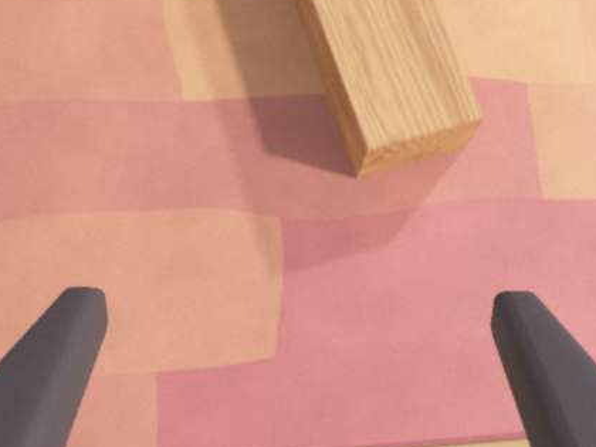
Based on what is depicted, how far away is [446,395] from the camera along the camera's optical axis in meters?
0.316

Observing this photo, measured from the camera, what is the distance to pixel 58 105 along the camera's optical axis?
0.343 metres

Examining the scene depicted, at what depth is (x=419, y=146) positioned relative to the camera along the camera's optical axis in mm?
328

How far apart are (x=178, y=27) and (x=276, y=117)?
6.0 cm

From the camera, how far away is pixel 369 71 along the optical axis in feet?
1.059

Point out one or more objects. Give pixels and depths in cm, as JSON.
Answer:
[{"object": "block", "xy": [382, 58], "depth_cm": 32.5}]

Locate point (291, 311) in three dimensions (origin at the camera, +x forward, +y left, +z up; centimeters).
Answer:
(32.2, 0.2, -3.4)

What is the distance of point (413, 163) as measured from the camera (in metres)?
0.345

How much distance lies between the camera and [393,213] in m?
0.338

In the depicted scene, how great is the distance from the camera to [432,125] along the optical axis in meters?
0.317

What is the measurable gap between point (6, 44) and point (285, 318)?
167 mm

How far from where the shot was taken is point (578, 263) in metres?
0.336

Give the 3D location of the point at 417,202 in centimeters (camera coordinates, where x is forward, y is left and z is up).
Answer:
(34.0, -4.9, 0.9)

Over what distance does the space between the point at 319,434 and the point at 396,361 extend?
4.0 centimetres

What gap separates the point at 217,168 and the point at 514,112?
128mm
